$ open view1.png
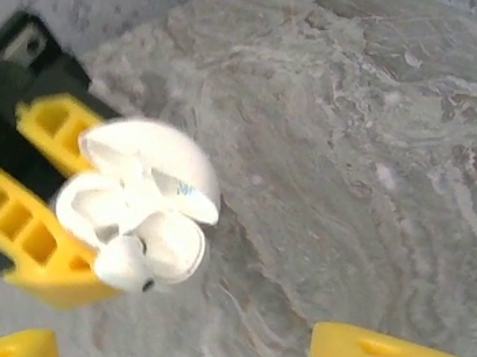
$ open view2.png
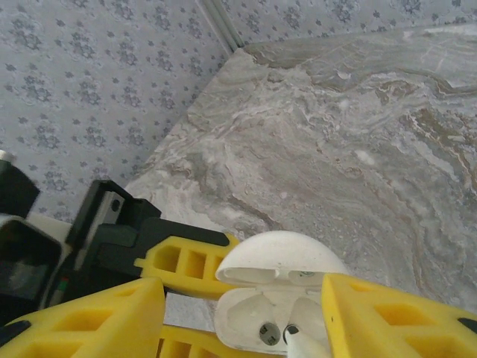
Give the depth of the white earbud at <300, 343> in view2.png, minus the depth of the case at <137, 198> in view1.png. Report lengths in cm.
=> -6.6cm
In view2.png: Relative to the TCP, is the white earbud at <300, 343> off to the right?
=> yes
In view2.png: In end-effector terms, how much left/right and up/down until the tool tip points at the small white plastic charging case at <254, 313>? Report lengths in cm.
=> 0.4cm right, then 1.6cm down
